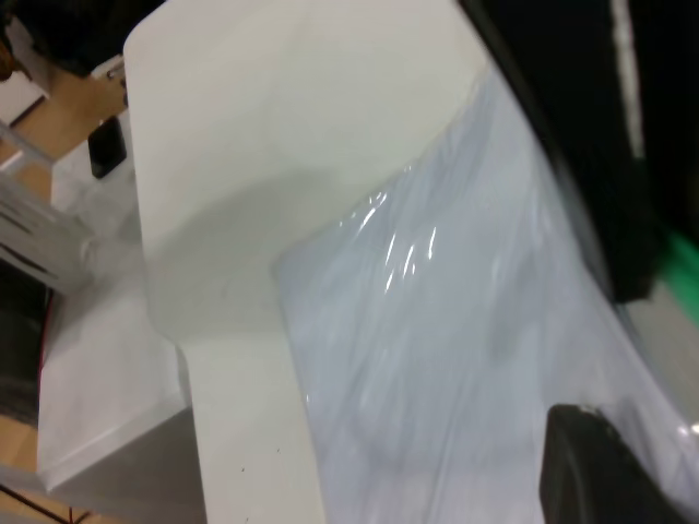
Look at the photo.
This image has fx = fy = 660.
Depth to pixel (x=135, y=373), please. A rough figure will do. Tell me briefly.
The estimated depth of pixel (x=135, y=373) from the camera is 0.99 m.

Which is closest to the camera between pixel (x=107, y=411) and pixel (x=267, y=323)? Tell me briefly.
Of the two, pixel (x=107, y=411) and pixel (x=267, y=323), the one nearest the camera is pixel (x=267, y=323).

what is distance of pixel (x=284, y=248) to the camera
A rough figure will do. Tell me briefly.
Relative to the camera, pixel (x=284, y=248) sits at a depth of 0.41 m.

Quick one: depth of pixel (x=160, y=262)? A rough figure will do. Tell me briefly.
Seen from the camera, pixel (x=160, y=262) lies at a depth of 0.48 m.

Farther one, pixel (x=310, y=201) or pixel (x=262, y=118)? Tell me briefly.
In this photo, of pixel (x=310, y=201) and pixel (x=262, y=118), the more distant one is pixel (x=262, y=118).

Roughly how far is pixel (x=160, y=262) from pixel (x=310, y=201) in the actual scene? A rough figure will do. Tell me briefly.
distance from pixel (x=160, y=262) to pixel (x=310, y=201) is roughly 0.13 m

